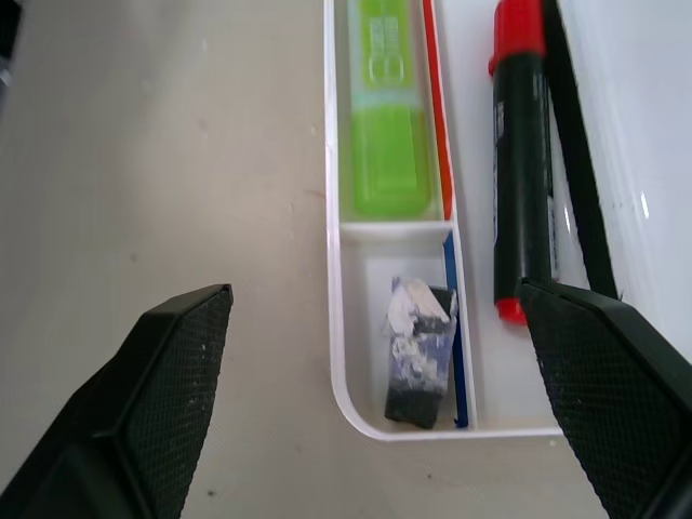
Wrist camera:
the spot at x=204, y=377 depth (from camera) = 0.083 m.
the spot at x=330, y=454 camera depth = 0.130 m.
relative depth the spot at x=245, y=95 wrt the spot at x=217, y=289 = 0.070 m.
camera-to-spot at x=390, y=173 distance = 0.143 m.
the spot at x=155, y=266 distance to camera = 0.146 m.
distance between the spot at x=245, y=95 and the spot at x=390, y=173 = 0.067 m.
